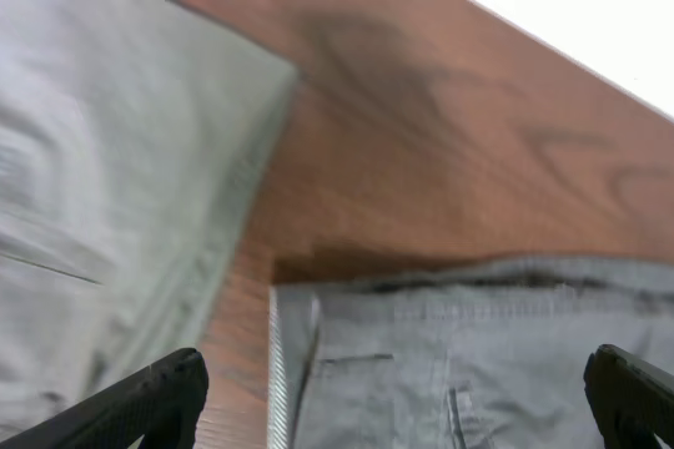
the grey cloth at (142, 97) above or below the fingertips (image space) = above
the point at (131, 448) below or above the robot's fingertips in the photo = below
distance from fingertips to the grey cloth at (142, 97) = 8.0in
